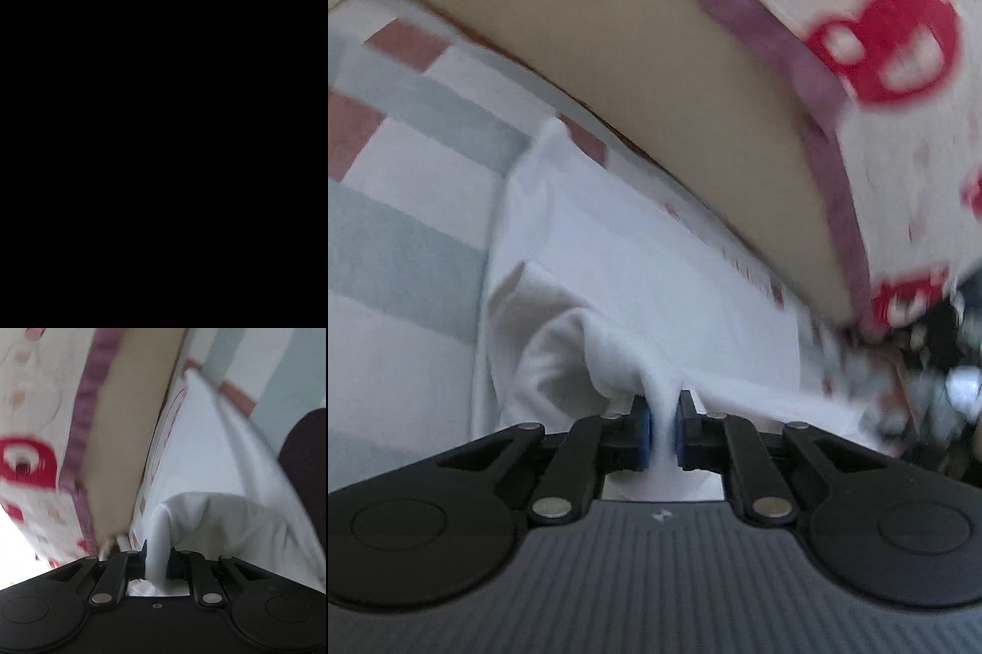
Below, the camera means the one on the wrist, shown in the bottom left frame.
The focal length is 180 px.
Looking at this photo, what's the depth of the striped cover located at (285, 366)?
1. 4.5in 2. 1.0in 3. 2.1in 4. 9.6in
1
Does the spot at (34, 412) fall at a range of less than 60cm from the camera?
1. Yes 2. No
1
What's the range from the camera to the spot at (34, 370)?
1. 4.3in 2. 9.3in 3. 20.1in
2
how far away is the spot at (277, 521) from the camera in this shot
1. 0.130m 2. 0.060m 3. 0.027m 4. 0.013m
1
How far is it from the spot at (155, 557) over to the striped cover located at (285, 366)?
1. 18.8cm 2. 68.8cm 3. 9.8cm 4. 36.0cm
1
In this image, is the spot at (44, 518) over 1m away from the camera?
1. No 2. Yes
1
